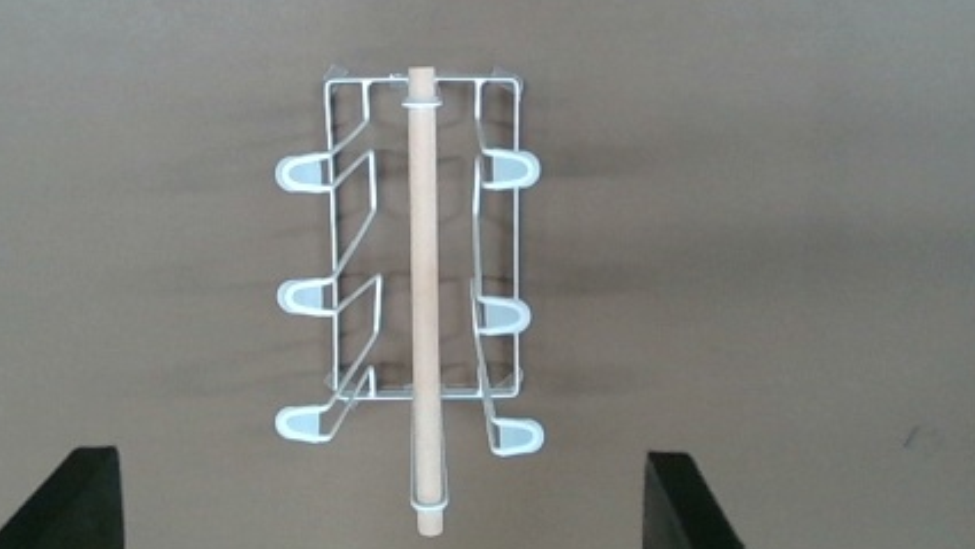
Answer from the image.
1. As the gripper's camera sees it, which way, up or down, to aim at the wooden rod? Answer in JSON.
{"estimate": "up"}
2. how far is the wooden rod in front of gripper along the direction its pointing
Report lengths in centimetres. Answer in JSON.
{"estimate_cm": 28.0}
